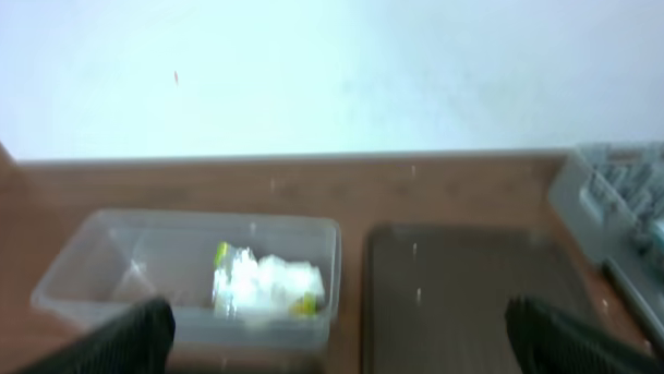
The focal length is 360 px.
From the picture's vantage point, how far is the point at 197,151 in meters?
0.69

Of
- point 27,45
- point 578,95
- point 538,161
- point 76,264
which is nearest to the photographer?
point 76,264

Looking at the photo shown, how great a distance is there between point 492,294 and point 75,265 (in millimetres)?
527

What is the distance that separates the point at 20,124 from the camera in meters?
0.64

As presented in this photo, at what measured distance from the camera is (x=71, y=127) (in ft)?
2.11

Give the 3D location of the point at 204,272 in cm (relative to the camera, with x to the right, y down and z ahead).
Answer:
(-17.9, 12.0, 50.3)

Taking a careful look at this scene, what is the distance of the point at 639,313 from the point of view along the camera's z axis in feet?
1.42

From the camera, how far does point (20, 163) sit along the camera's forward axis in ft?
2.23

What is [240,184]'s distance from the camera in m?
0.64

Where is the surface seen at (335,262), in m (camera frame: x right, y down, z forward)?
(0.004, 0.091, 0.427)

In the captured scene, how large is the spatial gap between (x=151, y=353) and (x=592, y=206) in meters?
0.61

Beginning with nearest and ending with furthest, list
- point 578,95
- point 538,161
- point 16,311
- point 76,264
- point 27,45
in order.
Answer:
1. point 76,264
2. point 16,311
3. point 27,45
4. point 578,95
5. point 538,161

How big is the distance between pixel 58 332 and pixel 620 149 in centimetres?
85.0

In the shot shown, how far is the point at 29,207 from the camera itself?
596 mm

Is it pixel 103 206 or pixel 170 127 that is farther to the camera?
pixel 170 127

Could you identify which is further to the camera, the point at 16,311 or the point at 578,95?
the point at 578,95

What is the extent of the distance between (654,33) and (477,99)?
0.29 meters

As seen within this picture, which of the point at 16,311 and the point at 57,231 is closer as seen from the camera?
the point at 16,311

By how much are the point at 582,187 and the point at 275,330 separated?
498 millimetres

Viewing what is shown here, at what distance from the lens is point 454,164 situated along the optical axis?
2.229 feet

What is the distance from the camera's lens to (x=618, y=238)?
1.529ft

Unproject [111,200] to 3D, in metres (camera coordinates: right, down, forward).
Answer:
(-0.374, 0.022, 0.608)

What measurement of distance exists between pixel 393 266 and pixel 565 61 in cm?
45.2
